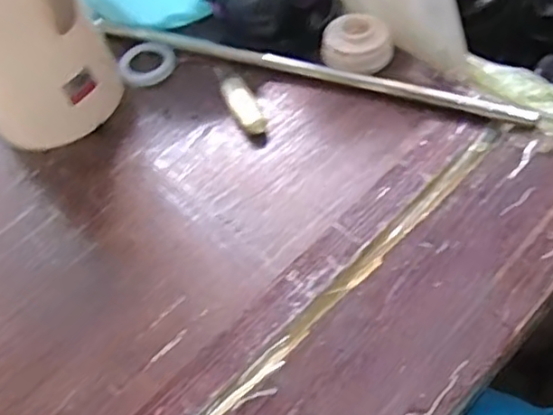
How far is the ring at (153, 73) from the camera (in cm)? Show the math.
Edges: (118, 64), (176, 64)
True size: about 6.1 cm
Size in the image = 176 - 118 = 58 px
Focal length: about 630 px
Depth = focal length * true size / size in the image = 630 * 6.1 / 58 = 66.3 cm
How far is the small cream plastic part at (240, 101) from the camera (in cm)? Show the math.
Edges: (226, 77), (260, 134)
True size: about 6.5 cm
Size in the image = sqrt((260 - 226)^2 + (134 - 77)^2) = 66 px
Depth = focal length * true size / size in the image = 630 * 6.5 / 66 = 62.0 cm
